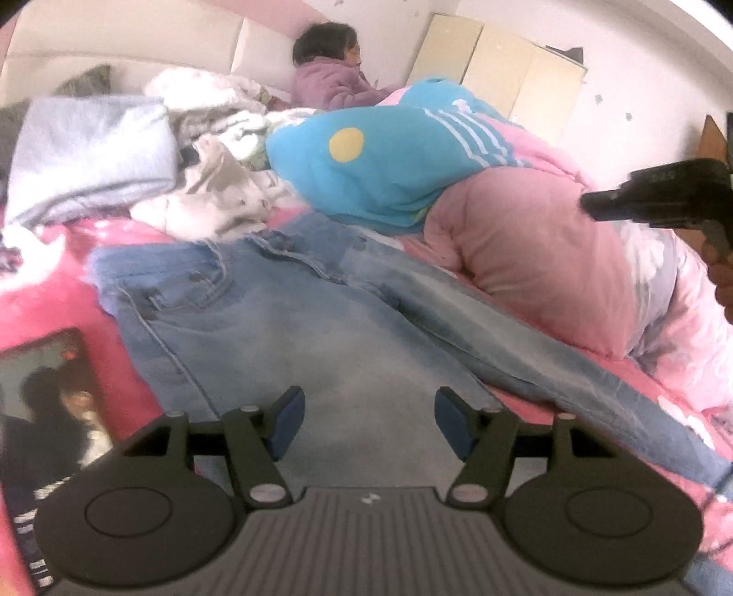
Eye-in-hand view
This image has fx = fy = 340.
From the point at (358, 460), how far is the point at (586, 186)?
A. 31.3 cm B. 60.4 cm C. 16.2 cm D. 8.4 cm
B. 60.4 cm
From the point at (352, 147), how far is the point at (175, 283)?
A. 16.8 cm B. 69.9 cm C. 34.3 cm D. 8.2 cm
C. 34.3 cm
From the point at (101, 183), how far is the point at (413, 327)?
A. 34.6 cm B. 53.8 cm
A. 34.6 cm
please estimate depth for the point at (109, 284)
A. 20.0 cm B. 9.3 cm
A. 20.0 cm
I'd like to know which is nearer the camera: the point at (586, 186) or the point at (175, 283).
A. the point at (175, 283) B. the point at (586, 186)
A. the point at (175, 283)
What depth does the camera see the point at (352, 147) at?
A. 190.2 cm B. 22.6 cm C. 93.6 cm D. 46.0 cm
D. 46.0 cm
